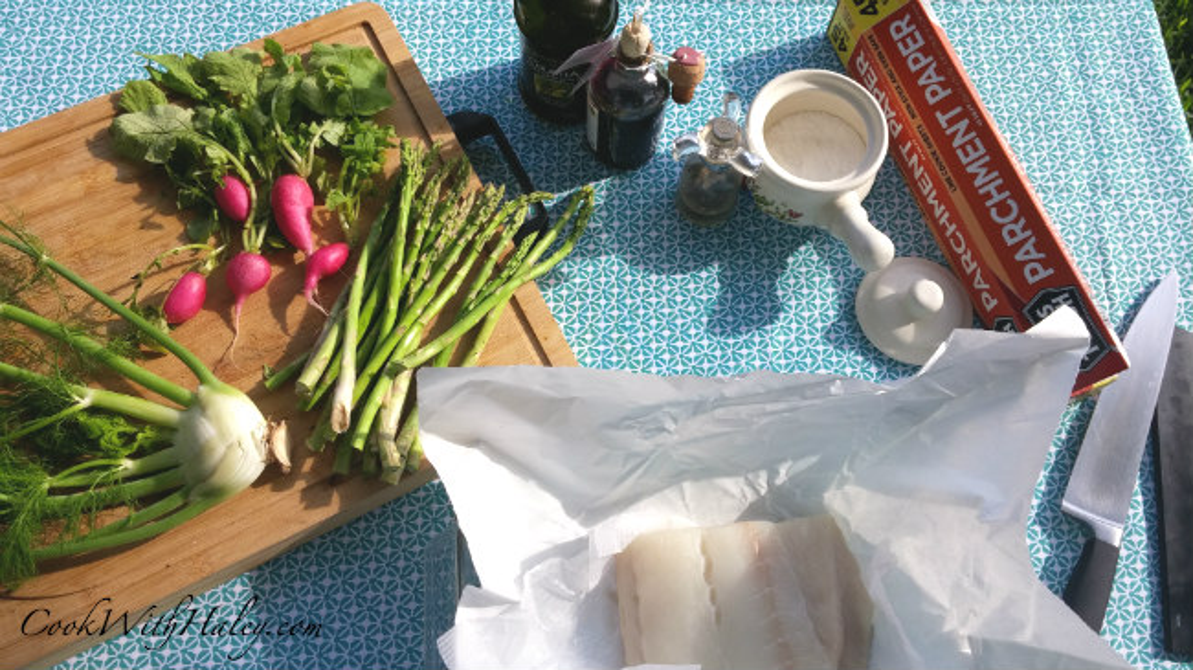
**Question:** What's the pink radish at x=245, y=283's width? In centimetres, please.
**Answer:** 2.8

**Question:** Before I do anything, I need to know how wide the jar lid is. In centimetres, please.
**Answer:** 8.2

**Question:** For a two-finger grasp, how wide is the bunch of radish at x=254, y=153? In centimetres, please.
**Answer:** 20.9

**Question:** For a two-finger grasp, how wide is the white fennel bulb root? In centimetres, please.
**Answer:** 7.3

**Question:** Checking: how far is the pink radish at x=245, y=283 from the white fennel bulb root at x=221, y=443? In centimetres, please.
**Answer:** 12.4

**Question:** Could you tell me how far apart the small glass jar at x=713, y=167 and the jar lid at x=911, y=309 really are? In centimetres, please.
**Answer:** 17.6

